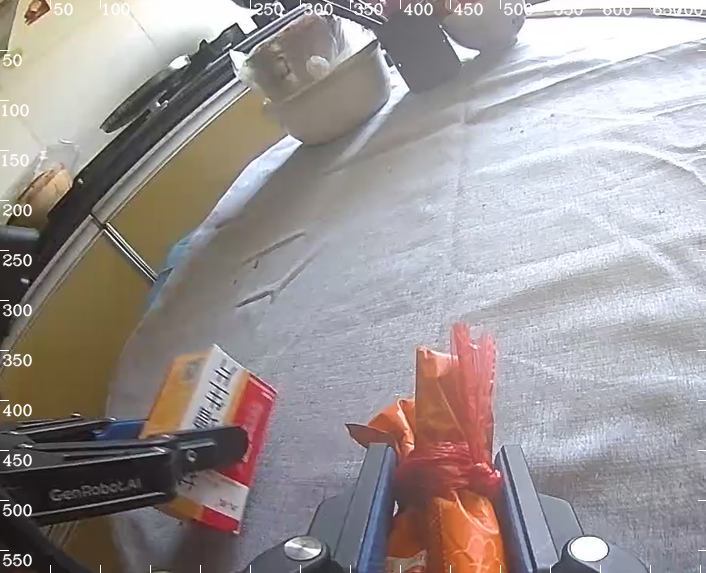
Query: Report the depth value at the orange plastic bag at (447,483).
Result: 3.7 inches.
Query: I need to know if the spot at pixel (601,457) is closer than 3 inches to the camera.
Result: No.
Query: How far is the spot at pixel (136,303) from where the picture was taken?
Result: 27.3 inches.
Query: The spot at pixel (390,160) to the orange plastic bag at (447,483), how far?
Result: 14.9 inches.
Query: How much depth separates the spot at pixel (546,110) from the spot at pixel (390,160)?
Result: 3.6 inches.
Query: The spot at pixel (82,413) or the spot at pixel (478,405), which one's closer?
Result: The spot at pixel (478,405).
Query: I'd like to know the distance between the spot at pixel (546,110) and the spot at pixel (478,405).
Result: 12.6 inches.
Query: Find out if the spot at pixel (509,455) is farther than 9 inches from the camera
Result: No.
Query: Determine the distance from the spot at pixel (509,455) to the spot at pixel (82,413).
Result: 27.4 inches.
